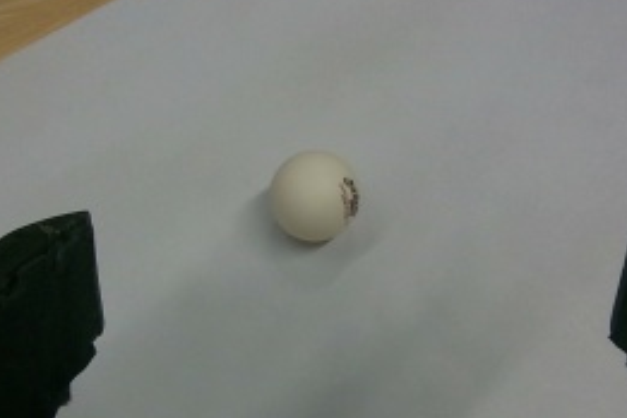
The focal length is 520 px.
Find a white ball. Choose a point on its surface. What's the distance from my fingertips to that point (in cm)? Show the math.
Where the fingertips would meet: at (352, 248), depth ≈ 11.4 cm
White ball: at (313, 190), depth ≈ 21.5 cm
Forward = object depth − fingertip depth = 21.5 − 11.4 = 10.1 cm
Right of the fingertips ≈ -0.7 cm
Down from the fingertips ≈ -1.7 cm
Distance = √(forward² + right² + down²) = √(10.1² + (-0.7)² + (-1.7)²) = 10.3 cm
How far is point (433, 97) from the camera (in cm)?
28.8
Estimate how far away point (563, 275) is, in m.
0.231
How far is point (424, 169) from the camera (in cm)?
26.3
